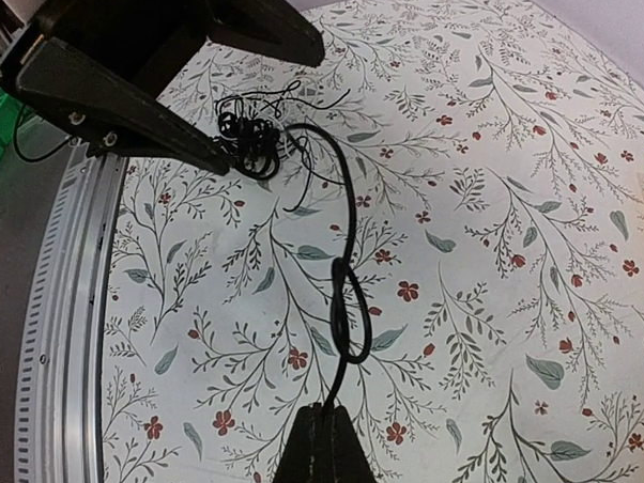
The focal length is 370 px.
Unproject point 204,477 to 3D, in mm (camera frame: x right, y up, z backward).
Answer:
(-84, -171, -217)

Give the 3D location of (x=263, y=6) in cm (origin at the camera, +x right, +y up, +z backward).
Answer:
(-1.8, 7.3, -9.7)

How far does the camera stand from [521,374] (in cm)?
21.7

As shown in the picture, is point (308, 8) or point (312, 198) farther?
point (308, 8)

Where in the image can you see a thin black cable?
(342, 300)

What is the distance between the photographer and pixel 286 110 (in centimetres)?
41.1

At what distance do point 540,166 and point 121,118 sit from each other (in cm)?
34.4

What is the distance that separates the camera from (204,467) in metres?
0.22

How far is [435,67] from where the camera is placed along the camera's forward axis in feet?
1.35

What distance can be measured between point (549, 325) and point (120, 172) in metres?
0.49

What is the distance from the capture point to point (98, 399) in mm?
260

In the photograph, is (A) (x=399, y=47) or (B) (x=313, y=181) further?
(A) (x=399, y=47)

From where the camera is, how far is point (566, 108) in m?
0.34

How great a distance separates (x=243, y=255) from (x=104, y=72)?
0.23 m

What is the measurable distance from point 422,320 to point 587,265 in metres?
0.15

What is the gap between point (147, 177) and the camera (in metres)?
0.40

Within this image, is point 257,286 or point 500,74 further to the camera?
point 500,74

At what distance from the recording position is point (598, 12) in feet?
1.24
